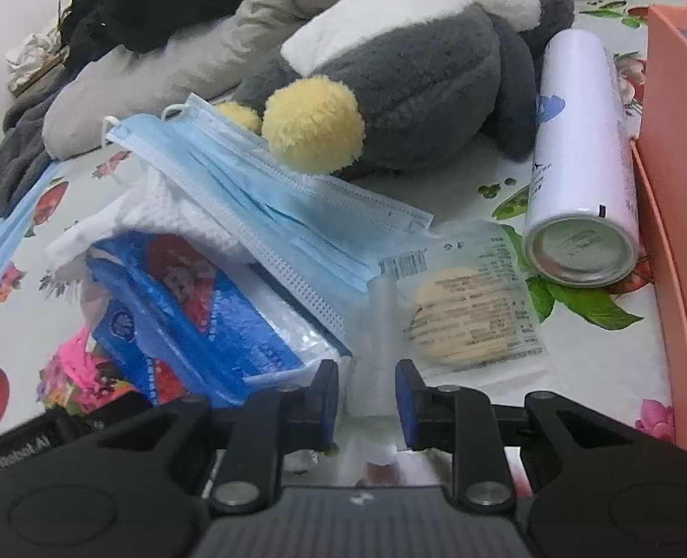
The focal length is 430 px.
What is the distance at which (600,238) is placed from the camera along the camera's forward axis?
6.62 inches

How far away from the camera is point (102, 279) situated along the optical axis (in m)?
0.18

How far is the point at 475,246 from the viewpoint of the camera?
223 millimetres

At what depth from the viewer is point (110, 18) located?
42.4 centimetres

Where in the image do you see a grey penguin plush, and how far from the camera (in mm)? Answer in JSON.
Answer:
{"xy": [413, 65], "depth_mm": 187}

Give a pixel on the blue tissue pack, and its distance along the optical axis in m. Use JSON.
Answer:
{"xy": [196, 315], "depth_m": 0.181}

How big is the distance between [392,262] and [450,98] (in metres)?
0.09

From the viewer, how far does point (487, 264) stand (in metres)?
0.21

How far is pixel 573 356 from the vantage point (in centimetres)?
18.1

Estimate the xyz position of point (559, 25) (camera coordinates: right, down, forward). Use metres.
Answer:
(0.161, -0.192, 0.252)

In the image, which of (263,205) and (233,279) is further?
(263,205)

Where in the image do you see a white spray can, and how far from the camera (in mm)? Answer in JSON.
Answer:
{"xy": [583, 164], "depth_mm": 175}

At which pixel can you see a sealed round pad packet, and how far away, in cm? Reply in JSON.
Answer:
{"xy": [467, 308], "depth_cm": 20.3}

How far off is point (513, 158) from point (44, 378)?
1.294ft

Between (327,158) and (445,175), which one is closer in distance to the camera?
(327,158)

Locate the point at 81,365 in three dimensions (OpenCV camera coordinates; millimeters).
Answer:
(-160, 53, 222)

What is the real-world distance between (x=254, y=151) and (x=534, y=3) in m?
0.22

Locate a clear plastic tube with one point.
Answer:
(377, 337)

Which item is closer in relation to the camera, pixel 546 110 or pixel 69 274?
pixel 69 274

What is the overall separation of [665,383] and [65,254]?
0.30 meters

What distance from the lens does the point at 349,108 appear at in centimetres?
17.7

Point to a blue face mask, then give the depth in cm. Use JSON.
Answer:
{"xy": [263, 198], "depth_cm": 23.5}

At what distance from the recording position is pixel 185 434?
0.245ft
